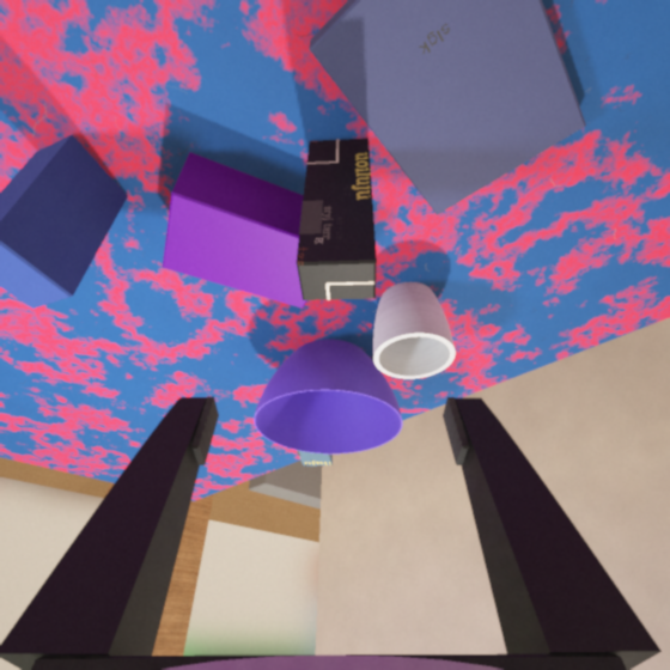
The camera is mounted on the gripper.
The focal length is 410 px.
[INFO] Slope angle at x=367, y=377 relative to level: 74°
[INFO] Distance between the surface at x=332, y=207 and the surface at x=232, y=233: 5 centimeters
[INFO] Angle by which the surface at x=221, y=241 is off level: 0°
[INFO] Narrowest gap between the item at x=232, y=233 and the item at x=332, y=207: 1 centimeter
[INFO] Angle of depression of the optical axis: 37°
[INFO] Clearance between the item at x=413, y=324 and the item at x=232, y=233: 5 centimeters
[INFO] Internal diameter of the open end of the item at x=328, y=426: 10 centimeters
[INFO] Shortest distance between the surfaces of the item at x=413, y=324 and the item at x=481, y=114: 5 centimeters
